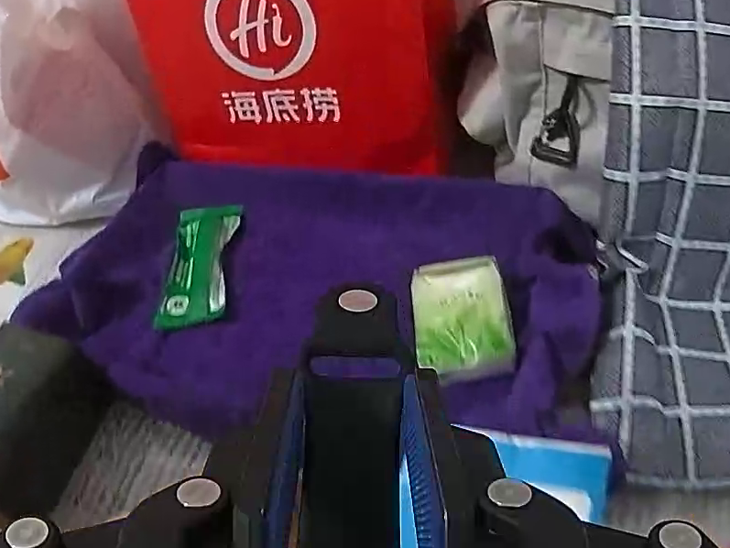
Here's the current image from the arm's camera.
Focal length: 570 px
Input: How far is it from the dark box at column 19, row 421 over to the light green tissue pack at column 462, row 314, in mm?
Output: 259 millimeters or so.
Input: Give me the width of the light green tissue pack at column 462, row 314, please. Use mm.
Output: Just about 55 millimeters.
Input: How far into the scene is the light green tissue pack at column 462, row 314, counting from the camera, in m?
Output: Maybe 0.314 meters.
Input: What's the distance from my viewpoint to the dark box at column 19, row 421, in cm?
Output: The dark box at column 19, row 421 sits about 26.2 centimeters away.
